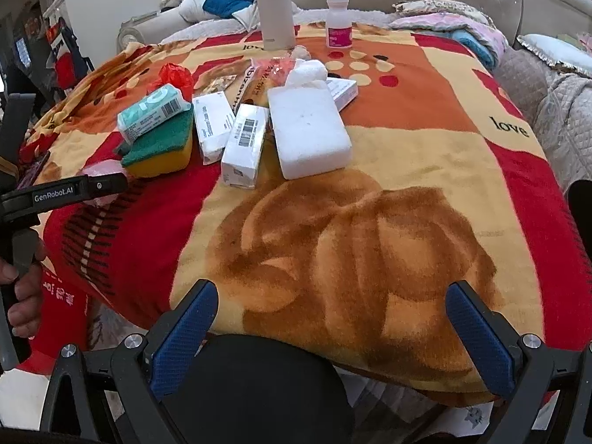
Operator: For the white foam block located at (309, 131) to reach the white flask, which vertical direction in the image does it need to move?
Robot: up
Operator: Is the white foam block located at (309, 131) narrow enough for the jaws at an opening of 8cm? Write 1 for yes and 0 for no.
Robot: 1
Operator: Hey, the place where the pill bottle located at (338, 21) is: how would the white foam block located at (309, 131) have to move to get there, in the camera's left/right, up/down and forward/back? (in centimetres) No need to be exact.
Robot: right by 3cm, up by 28cm, forward by 20cm
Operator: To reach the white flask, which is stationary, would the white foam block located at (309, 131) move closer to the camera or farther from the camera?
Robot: farther
